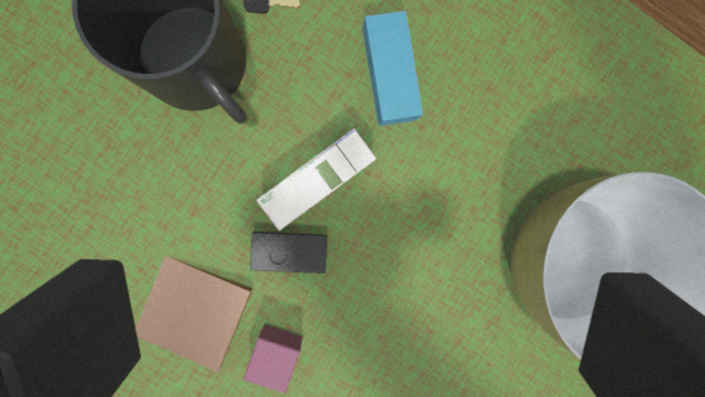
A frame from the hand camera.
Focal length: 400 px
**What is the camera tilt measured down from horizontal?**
About 85°

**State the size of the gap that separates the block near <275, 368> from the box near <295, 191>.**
About 8.5 cm

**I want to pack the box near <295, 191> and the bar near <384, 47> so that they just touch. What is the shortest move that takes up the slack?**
About 2.4 cm

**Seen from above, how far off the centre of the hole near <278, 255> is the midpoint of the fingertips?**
About 4.9 cm

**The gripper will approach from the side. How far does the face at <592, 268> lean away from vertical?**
About 90°

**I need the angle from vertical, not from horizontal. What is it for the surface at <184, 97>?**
About 0°

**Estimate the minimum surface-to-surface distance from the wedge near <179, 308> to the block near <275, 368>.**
About 2.1 cm

